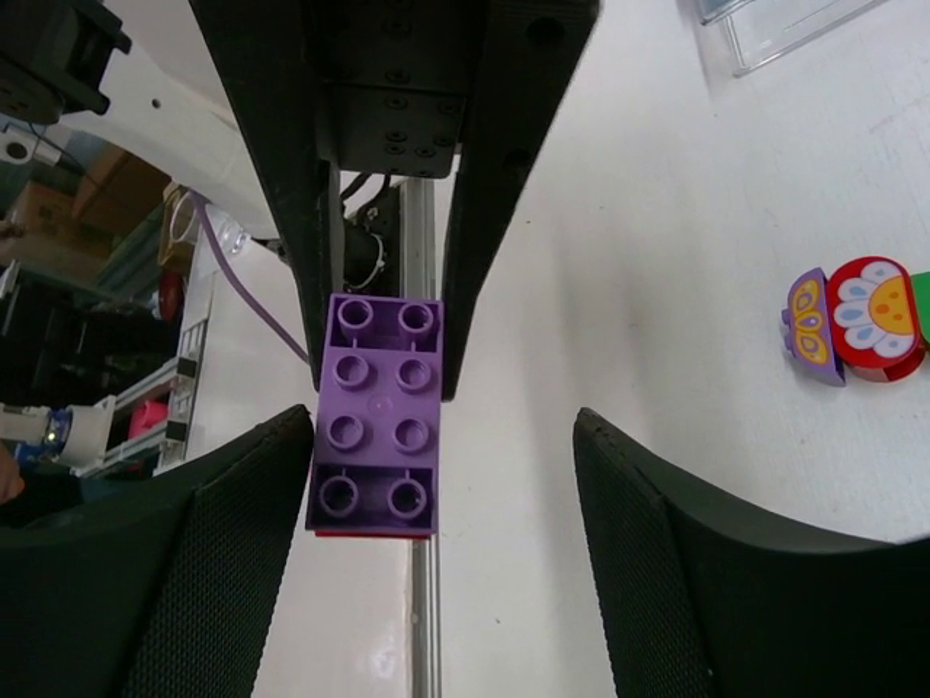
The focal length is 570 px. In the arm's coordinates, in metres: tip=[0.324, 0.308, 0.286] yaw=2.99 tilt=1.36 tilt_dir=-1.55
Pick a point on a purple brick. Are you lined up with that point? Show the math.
Purple brick: at (375, 458)
Going straight down, the gripper lands at: (441, 420)
Offset right in the picture ≈ -0.010 m
Offset up in the picture ≈ -0.012 m
Picture right, in the arm's axes = (cos(yaw), sin(yaw)) = (cos(2.99), sin(2.99)) = (-0.989, 0.151)
Picture up, in the arm's axes = (-sin(yaw), cos(yaw)) = (-0.151, -0.989)
Move = offset right · picture right + offset up · picture up = -0.010 · (-0.989, 0.151) + (-0.012) · (-0.151, -0.989) = (0.012, 0.010) m
Goal = tip + move = (0.324, 0.308) + (0.012, 0.010) = (0.336, 0.318) m
Length of the move = √(0.012² + 0.010²) = 0.016 m
Lined up (within 0.02 m)? 0.016 < 0.02, so yes
